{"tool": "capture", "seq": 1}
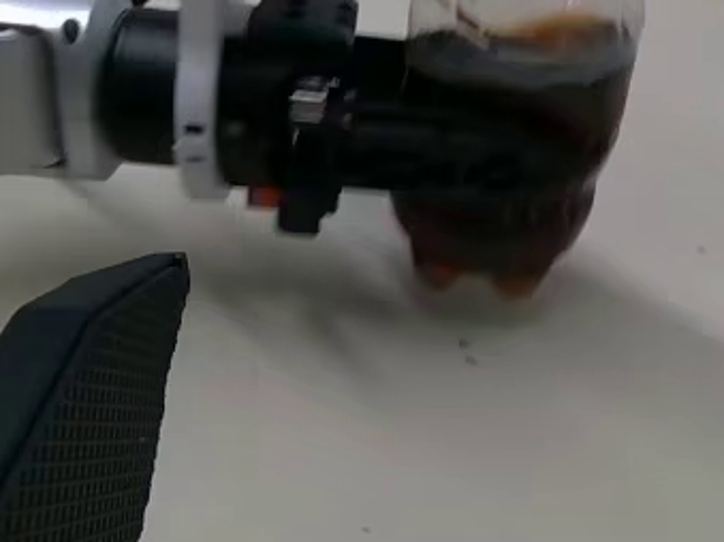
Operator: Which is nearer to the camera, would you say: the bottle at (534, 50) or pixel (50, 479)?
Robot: pixel (50, 479)
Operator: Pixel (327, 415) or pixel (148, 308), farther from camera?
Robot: pixel (327, 415)
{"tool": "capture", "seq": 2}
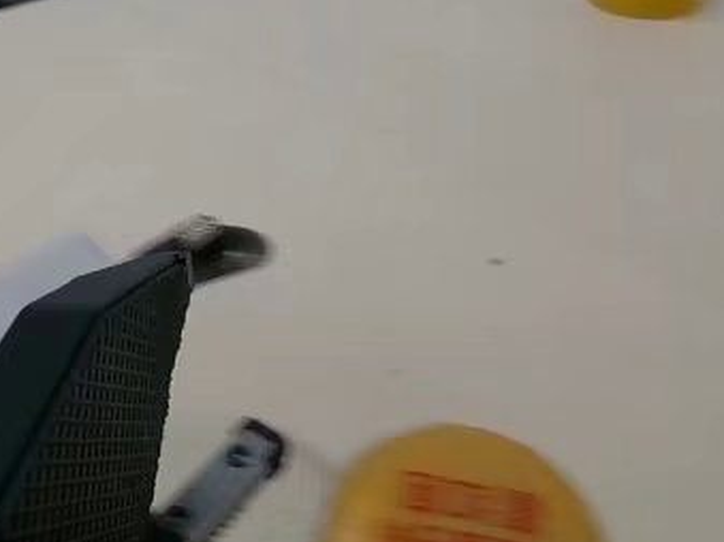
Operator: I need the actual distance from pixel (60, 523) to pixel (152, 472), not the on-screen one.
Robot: 2.3 cm
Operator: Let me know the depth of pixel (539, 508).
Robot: 10.8 cm
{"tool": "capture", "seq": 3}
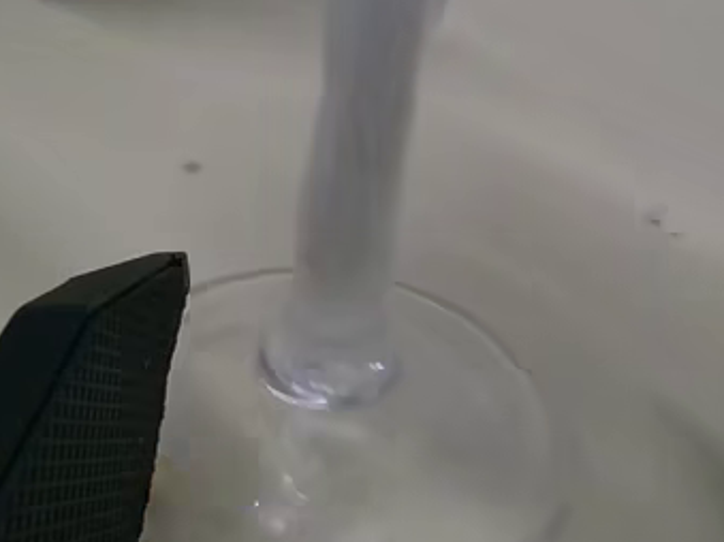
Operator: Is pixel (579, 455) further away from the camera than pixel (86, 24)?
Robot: no
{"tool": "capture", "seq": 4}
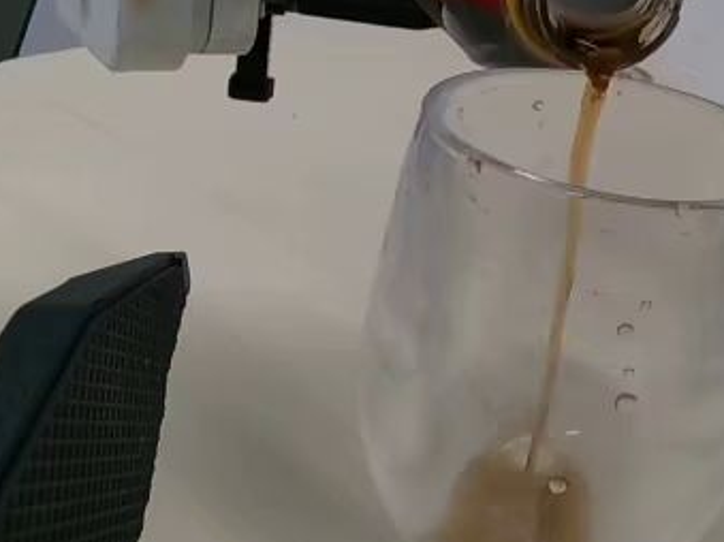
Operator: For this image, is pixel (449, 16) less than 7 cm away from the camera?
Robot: no
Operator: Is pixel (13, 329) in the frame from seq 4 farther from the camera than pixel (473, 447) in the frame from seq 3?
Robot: no
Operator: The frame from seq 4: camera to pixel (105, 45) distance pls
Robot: 15.1 cm
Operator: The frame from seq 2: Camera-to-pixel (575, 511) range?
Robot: 10.9 cm
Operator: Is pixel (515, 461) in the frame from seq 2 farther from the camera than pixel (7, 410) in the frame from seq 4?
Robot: yes
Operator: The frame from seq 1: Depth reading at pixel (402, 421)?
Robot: 24.6 cm
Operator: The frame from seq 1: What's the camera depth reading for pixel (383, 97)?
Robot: 23.5 cm
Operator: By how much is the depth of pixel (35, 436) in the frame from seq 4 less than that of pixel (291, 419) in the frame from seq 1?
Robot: 18.0 cm
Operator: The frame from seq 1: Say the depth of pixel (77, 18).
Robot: 22.7 cm
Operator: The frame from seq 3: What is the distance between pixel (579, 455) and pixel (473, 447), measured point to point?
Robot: 1.7 cm
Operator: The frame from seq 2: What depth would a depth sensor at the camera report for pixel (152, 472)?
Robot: 9.1 cm
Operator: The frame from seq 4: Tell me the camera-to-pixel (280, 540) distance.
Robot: 27.6 cm
